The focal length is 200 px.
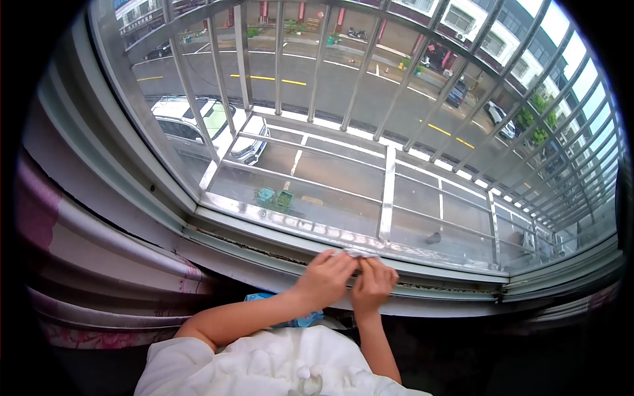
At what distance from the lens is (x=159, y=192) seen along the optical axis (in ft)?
1.017

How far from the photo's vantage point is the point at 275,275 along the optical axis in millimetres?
469

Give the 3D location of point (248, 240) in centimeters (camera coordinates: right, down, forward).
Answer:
(-16.7, 8.1, 43.1)

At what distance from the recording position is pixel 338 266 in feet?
1.161

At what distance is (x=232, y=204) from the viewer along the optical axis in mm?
513

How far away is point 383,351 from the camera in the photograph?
334 millimetres

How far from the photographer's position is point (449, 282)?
0.462 metres

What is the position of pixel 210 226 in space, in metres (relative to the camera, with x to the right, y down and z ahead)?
(-0.279, 0.056, 0.450)

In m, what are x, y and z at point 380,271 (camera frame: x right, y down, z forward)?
(0.110, 0.129, 0.363)

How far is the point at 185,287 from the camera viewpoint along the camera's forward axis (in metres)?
0.363

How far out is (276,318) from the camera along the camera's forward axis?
12.55 inches

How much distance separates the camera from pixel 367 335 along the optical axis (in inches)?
13.67
